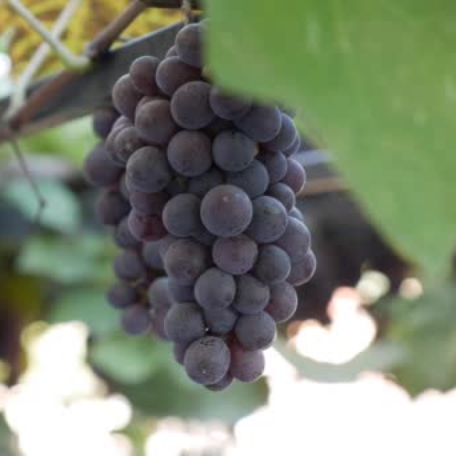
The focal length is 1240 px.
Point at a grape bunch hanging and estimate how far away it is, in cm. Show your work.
Position in the image: (202, 212)
Edges: (178, 34), (239, 380)
Apparent size = √((239 - 178)² + (380 - 34)²) = 351 px
True size ≈ 11.5 cm
Depth = focal length · true size / apparent size = 1240 · 11.5 / 351 = 40.6 cm
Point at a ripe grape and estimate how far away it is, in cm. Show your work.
Position in the image: (226, 211)
Edges: (200, 218), (251, 203)
Apparent size = √((251 - 200)² + (218 - 203)²) = 53 px
True size ≈ 1.7 cm
Depth = focal length · true size / apparent size = 1240 · 1.7 / 53 = 39.8 cm
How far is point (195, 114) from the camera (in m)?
0.397
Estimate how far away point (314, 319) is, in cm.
87.0
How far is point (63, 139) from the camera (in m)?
0.892
